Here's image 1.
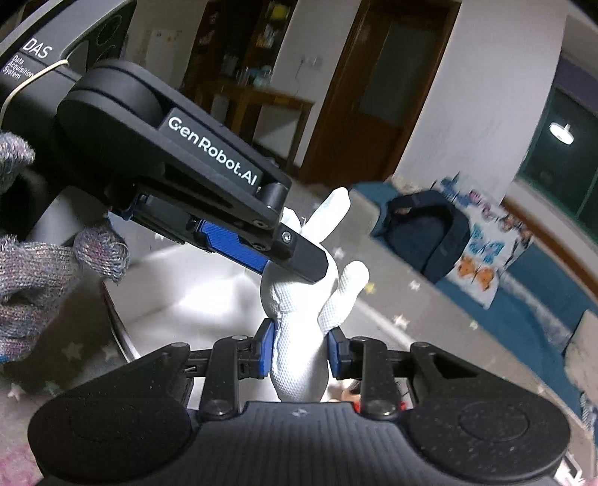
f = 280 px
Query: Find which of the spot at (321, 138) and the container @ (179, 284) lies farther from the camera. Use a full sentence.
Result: Comparing the spot at (321, 138) with the container @ (179, 284), the object at greater depth is the spot at (321, 138).
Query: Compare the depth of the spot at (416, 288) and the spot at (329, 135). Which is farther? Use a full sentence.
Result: Between the spot at (416, 288) and the spot at (329, 135), the more distant from the lens is the spot at (329, 135).
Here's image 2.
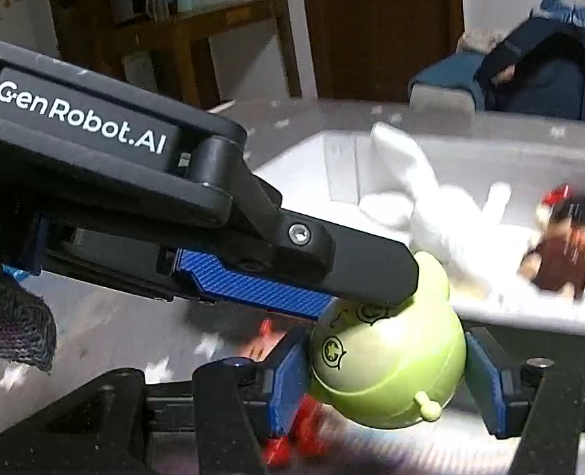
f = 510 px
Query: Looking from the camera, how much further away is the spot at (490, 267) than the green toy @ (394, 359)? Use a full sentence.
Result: Compared with the green toy @ (394, 359), the spot at (490, 267) is farther from the lens by 0.16 metres.
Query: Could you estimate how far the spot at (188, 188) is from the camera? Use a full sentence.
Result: From the viewpoint of this photo, the spot at (188, 188) is 0.09 metres away.
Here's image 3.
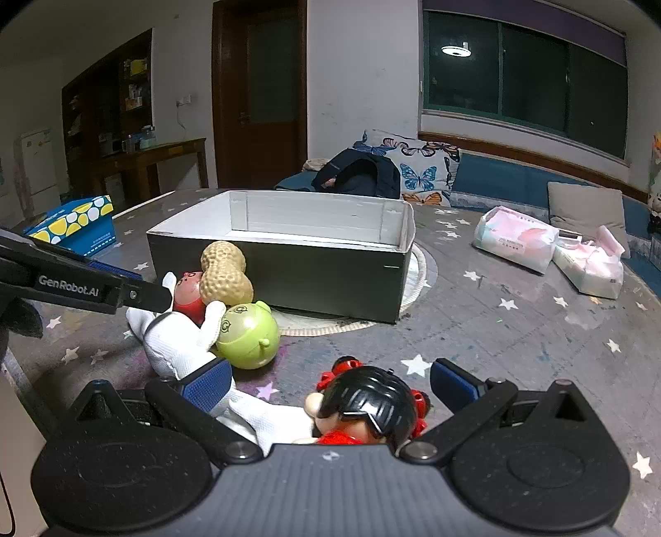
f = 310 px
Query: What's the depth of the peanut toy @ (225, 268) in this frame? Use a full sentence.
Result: In this image, the depth of the peanut toy @ (225, 268) is roughly 0.23 metres.
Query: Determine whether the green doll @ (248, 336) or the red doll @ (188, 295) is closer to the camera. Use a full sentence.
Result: The nearer to the camera, of the green doll @ (248, 336) and the red doll @ (188, 295), is the green doll.
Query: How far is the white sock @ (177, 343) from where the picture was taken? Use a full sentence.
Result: Relative to the camera, the white sock @ (177, 343) sits at a depth of 0.18 metres.
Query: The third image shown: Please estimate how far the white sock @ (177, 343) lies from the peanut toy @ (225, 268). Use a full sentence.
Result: The distance separating the white sock @ (177, 343) and the peanut toy @ (225, 268) is roughly 0.07 metres.
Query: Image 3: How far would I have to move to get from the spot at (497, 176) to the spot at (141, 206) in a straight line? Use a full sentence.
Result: The distance of the spot at (497, 176) from the spot at (141, 206) is about 1.87 metres.
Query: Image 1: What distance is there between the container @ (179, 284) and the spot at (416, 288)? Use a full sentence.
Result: From the container @ (179, 284) to the spot at (416, 288) it is 0.38 metres.
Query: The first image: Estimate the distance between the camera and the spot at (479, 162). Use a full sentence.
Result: From the lens, the spot at (479, 162) is about 1.46 metres away.
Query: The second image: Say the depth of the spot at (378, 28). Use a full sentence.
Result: From where the picture was taken, the spot at (378, 28) is about 2.48 metres away.
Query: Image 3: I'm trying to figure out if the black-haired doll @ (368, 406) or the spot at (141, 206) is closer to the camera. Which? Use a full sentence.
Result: Between the black-haired doll @ (368, 406) and the spot at (141, 206), the one closer to the camera is the black-haired doll @ (368, 406).
